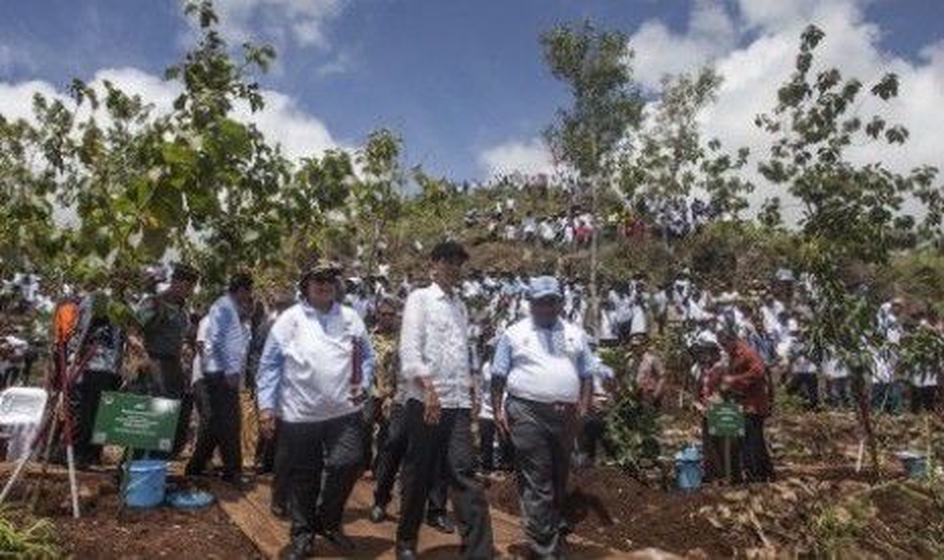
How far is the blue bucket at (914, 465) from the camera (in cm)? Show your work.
Opposite edges: (897, 457), (927, 457)
True size ~ 28.2 cm
Size in pixels = 927 - 897 = 30 px
Focal length ~ 860 px
Depth = focal length * true size / size in pixels = 860 * 28.2 / 30 = 808.4 cm
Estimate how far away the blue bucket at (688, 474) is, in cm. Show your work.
Opposite edges: (687, 458), (687, 490)
True size ~ 28.3 cm
Size in pixels = 490 - 458 = 32 px
Depth = focal length * true size / size in pixels = 860 * 28.3 / 32 = 760.6 cm
